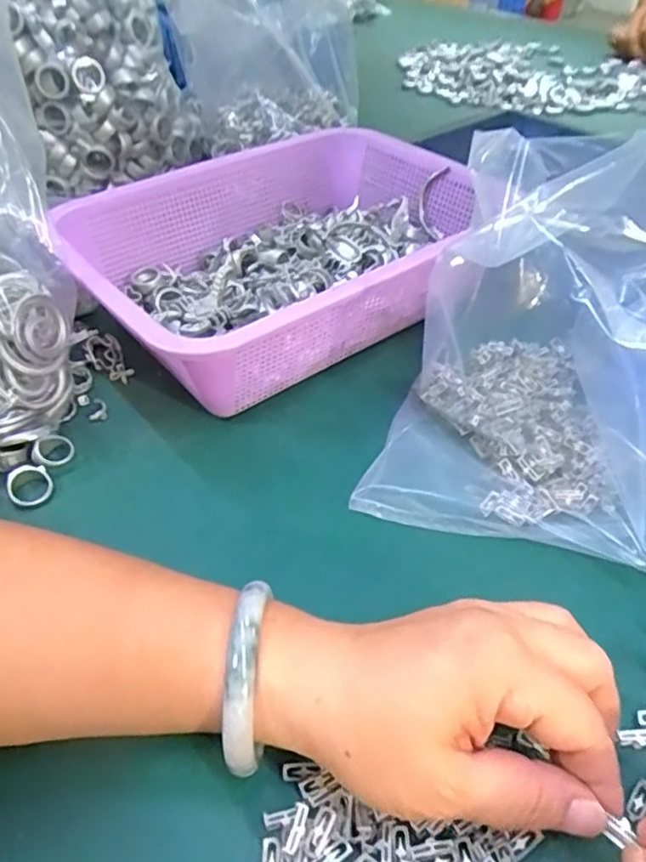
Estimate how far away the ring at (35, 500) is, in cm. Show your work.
Opposite edges: (5, 486), (53, 486)
True span: about 2.7 cm
Span in pixels = 53 - 5 = 48 px
Focal length: about 630 px
Distance from the camera = focal length * true span / span in pixels = 630 * 2.7 / 48 = 35.4 cm
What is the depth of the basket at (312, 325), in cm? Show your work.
Opposite edges: (84, 287), (469, 174)
True span: about 30.1 cm
Span in pixels = sqrt((469 - 84)^2 + (287 - 174)^2) = 401 px
Distance from the camera = focal length * true span / span in pixels = 630 * 30.1 / 401 = 47.3 cm
